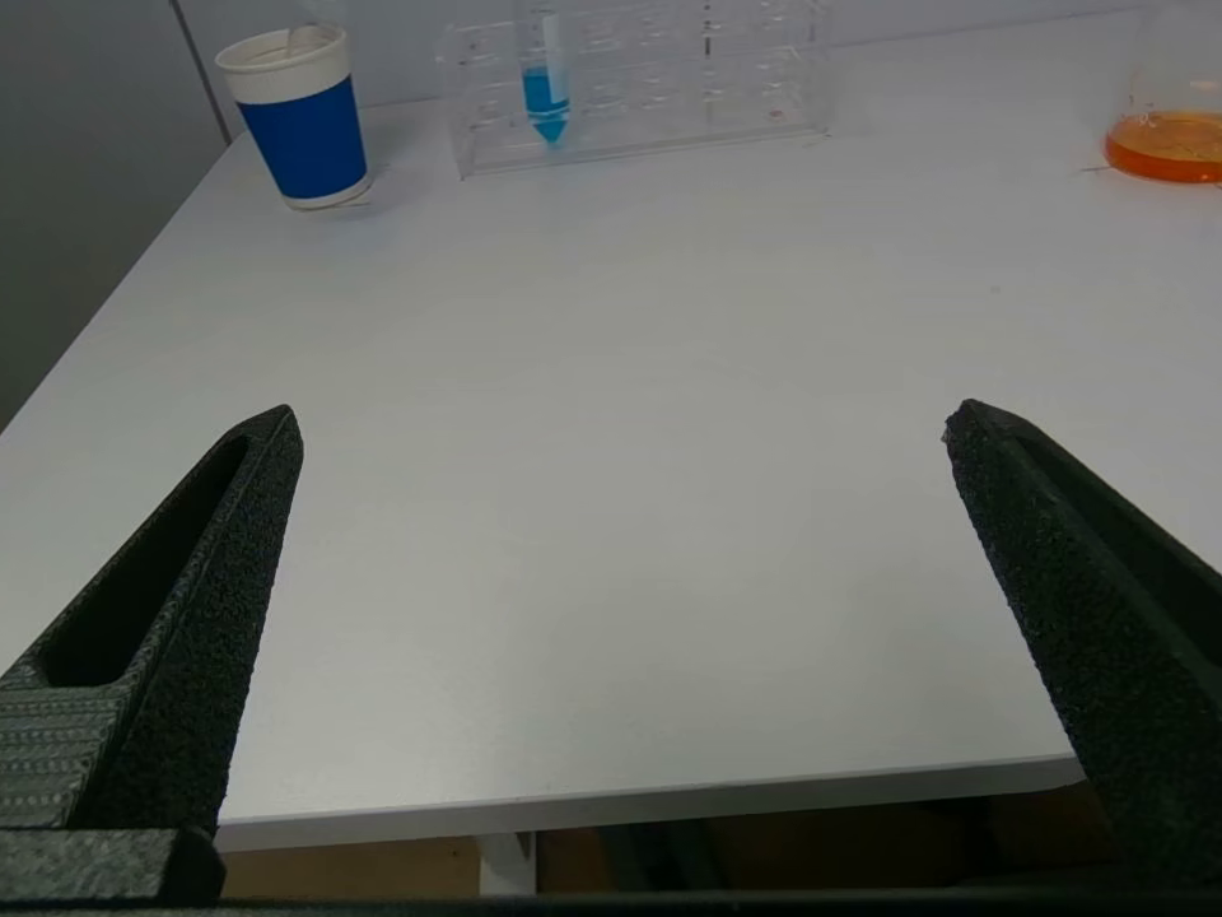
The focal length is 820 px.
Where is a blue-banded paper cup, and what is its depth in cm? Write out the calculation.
Location: (287, 80)
Endpoints: (250, 129), (356, 107)
Apparent size = sqrt((356 - 250)^2 + (129 - 107)^2) = 108 px
Physical size: about 6.3 cm
Distance = focal length * physical size / apparent size = 820 * 6.3 / 108 = 47.8 cm
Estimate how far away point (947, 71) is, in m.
0.55
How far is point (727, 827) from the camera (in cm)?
23.2
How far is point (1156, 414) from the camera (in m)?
0.29
